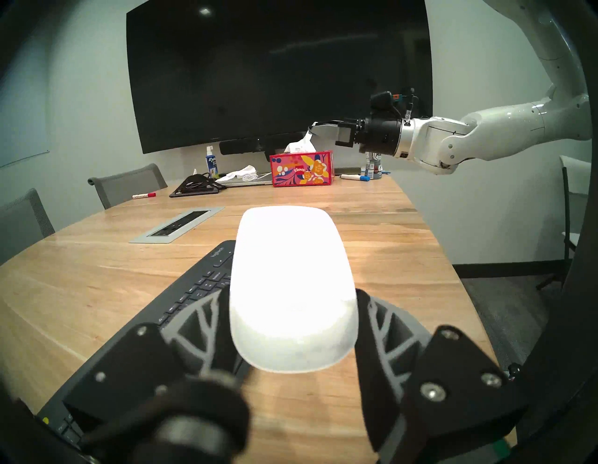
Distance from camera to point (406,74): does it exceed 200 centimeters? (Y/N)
N
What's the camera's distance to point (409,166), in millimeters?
1187 millimeters
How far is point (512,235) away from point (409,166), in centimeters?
79.8 centimeters
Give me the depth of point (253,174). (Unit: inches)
41.1 inches
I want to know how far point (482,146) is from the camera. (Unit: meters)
0.337 meters
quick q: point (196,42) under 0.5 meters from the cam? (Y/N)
N
